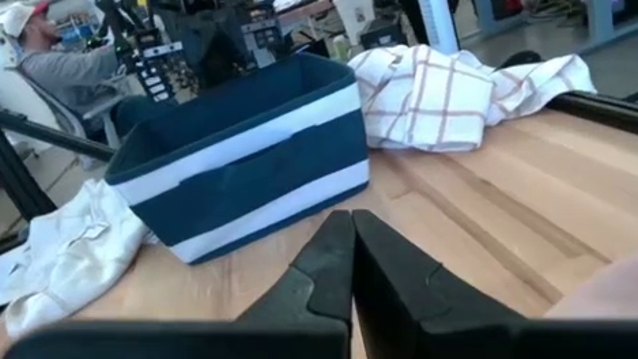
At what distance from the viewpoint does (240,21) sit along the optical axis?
21.84 inches

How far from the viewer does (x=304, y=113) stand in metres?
0.431

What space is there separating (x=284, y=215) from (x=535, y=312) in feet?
0.876

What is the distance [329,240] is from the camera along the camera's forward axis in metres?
0.086

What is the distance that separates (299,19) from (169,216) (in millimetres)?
2029

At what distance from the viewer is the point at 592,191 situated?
369 millimetres

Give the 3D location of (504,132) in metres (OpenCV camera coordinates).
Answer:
(0.213, -0.054, 0.506)

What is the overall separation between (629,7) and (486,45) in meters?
0.873

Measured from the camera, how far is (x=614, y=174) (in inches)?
14.84

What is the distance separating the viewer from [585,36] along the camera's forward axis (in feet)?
8.887

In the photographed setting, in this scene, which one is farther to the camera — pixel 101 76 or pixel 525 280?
pixel 101 76

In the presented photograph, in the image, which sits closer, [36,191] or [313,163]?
[313,163]

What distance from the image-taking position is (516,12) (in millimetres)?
3497

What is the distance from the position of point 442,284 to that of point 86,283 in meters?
0.529

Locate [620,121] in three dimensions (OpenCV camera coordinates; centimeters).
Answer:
(29.6, -5.7, 43.1)

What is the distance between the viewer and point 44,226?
617 millimetres

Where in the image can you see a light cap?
(17, 18)

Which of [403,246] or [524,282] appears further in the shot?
[524,282]
